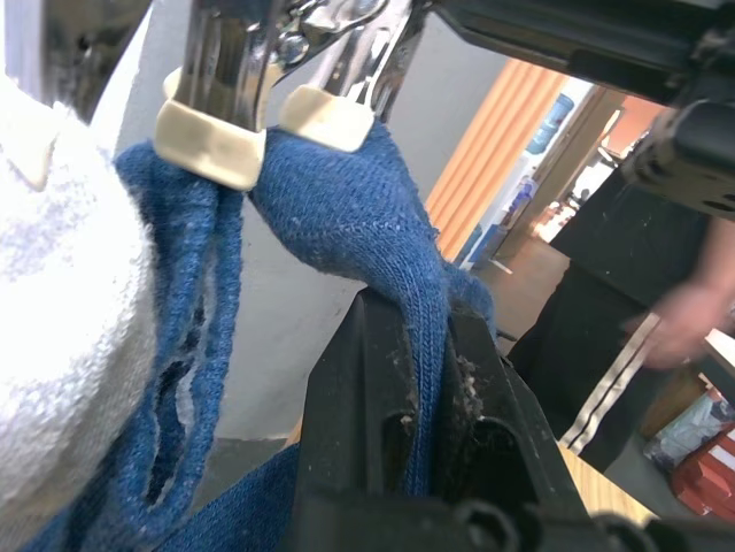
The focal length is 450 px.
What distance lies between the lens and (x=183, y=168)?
78mm

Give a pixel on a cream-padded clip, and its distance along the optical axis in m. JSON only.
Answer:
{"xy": [327, 115], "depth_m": 0.090}

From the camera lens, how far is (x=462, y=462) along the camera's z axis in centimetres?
6.5

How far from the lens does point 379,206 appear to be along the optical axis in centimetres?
8.3

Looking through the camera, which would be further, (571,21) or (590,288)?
(590,288)

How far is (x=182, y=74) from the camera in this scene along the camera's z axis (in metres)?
0.08

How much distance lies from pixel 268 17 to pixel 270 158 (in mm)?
24

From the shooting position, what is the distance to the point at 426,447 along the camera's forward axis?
7.0 cm

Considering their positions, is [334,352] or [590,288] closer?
[334,352]

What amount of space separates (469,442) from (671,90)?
8.6 centimetres

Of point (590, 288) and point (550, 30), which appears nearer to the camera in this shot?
point (550, 30)

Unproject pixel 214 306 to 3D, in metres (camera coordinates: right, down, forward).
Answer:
(-0.030, 0.006, 0.089)

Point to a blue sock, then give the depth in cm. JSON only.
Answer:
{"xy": [346, 207], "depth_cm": 8.1}

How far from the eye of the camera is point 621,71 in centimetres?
9.7

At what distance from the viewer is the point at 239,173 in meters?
0.08

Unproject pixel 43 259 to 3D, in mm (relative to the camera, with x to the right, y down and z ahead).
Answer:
(-45, -2, 62)

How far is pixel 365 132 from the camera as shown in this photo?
0.09 m

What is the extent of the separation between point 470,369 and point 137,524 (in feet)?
0.20
